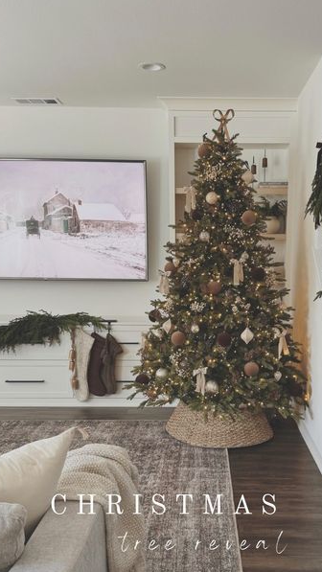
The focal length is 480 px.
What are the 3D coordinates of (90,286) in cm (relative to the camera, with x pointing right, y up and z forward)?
(-64, -1, 434)

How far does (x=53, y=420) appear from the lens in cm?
381

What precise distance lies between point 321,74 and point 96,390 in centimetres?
293

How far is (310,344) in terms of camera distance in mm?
3296

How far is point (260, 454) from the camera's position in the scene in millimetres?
3145

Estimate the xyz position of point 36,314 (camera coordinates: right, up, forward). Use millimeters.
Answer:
(-1089, -252, 4208)

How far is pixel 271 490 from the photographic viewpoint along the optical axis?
267 cm

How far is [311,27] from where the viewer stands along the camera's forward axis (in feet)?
8.39

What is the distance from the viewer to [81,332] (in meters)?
4.09

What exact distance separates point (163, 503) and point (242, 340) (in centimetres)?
114

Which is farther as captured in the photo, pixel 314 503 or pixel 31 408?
pixel 31 408

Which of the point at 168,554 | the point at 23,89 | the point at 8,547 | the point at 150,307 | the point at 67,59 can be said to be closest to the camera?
the point at 8,547

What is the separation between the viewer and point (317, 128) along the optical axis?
313cm

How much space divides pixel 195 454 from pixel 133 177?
2.31 metres

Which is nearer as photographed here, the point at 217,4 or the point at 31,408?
the point at 217,4

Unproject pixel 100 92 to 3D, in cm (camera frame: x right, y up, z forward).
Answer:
(-48, 151, 373)

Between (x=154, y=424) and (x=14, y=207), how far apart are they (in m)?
2.20

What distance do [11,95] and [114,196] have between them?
1.14m

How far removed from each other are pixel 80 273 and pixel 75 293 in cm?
23

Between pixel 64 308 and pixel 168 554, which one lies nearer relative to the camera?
pixel 168 554

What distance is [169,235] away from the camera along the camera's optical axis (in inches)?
169

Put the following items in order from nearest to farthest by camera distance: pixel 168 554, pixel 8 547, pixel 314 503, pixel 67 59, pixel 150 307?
pixel 8 547 → pixel 168 554 → pixel 314 503 → pixel 67 59 → pixel 150 307

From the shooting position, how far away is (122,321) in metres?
4.11
